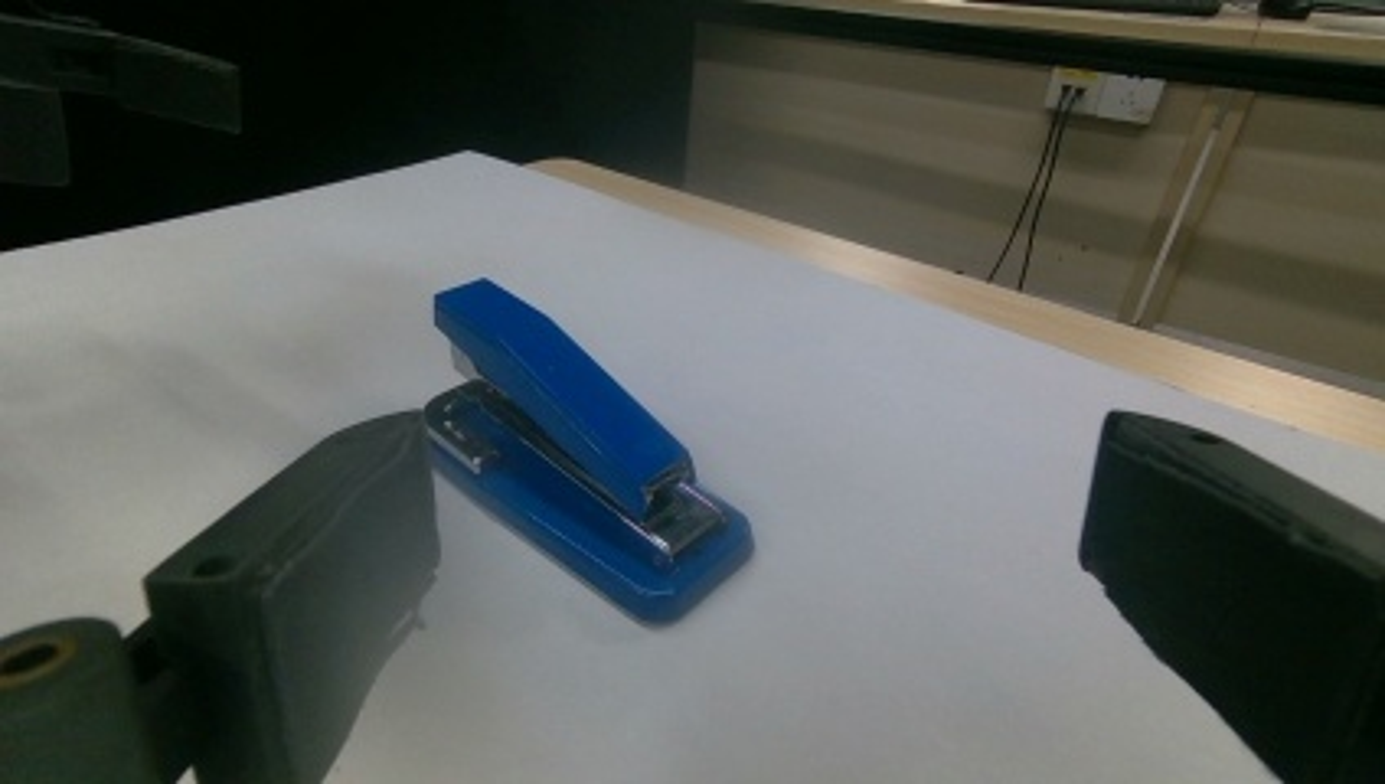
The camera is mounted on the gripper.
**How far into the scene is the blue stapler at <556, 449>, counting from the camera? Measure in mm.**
~239 mm

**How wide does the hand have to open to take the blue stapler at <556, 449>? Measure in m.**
~0.059 m

